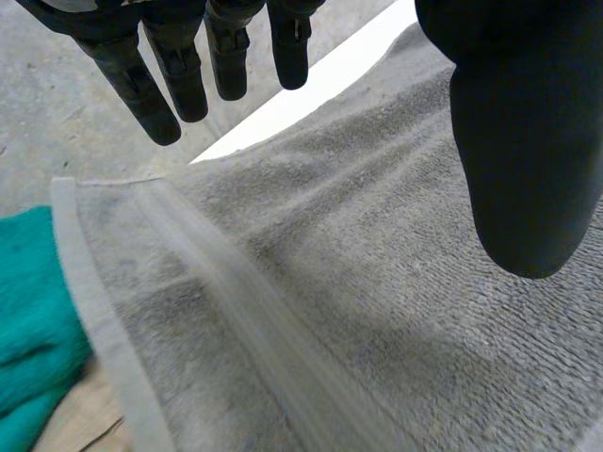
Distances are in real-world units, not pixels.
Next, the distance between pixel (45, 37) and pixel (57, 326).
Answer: 16.4 inches
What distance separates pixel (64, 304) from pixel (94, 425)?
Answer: 2.9 inches
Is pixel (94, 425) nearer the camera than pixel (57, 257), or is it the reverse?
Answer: pixel (94, 425)
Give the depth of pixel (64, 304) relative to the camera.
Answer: 8.7 inches
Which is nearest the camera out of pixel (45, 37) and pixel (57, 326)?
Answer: pixel (57, 326)
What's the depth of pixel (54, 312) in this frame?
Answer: 8.6 inches
